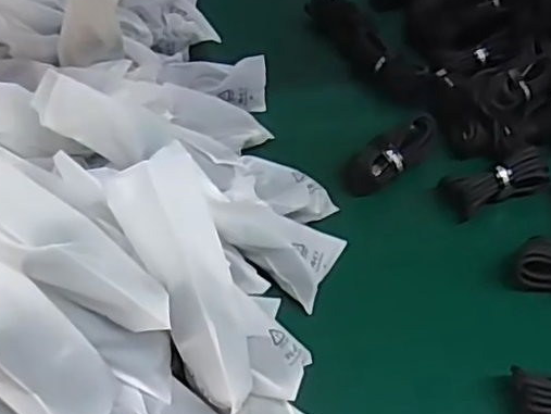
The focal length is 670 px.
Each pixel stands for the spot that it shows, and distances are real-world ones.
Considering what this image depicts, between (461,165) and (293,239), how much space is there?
166 mm

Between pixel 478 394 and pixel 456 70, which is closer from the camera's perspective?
pixel 478 394

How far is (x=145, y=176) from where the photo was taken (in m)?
0.398

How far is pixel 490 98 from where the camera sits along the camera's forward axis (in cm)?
49.9

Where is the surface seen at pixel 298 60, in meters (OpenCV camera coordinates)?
(0.021, -0.136, 0.620)

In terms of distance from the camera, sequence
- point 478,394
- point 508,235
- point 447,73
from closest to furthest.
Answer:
point 478,394 → point 508,235 → point 447,73

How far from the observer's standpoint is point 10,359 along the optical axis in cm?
34.6

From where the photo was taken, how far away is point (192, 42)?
0.615m

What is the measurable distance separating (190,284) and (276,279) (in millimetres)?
104

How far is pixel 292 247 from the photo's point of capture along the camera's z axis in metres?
0.455

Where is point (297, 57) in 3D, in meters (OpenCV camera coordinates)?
(0.020, -0.140, 0.622)

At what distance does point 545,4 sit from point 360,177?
23.4 centimetres

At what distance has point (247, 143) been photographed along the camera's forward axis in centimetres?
53.8

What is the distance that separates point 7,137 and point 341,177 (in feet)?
0.804

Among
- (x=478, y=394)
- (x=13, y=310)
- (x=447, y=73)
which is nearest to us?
(x=13, y=310)

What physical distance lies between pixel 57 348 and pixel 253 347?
11.2 centimetres

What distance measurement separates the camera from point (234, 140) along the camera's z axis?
0.533m

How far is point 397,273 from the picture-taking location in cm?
49.5

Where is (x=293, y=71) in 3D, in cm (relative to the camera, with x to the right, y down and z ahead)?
(1.7, -12.5, 61.3)

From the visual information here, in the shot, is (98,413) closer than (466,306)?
Yes

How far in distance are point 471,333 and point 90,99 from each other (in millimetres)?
301

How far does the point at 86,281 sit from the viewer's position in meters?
0.357

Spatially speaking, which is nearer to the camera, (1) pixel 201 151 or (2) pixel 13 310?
(2) pixel 13 310
